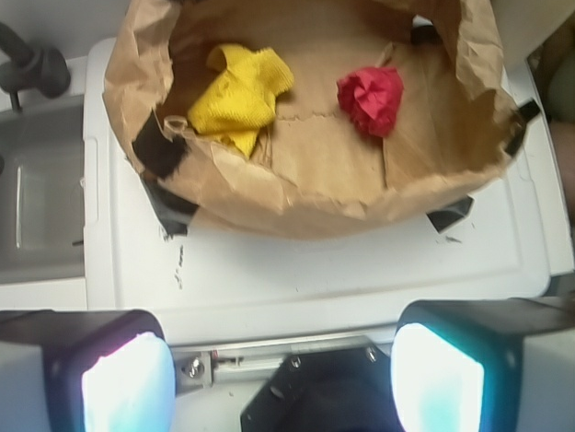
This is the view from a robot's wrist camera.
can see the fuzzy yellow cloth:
yes
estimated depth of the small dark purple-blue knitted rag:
not in the image
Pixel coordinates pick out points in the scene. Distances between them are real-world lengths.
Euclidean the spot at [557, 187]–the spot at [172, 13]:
14.4 inches
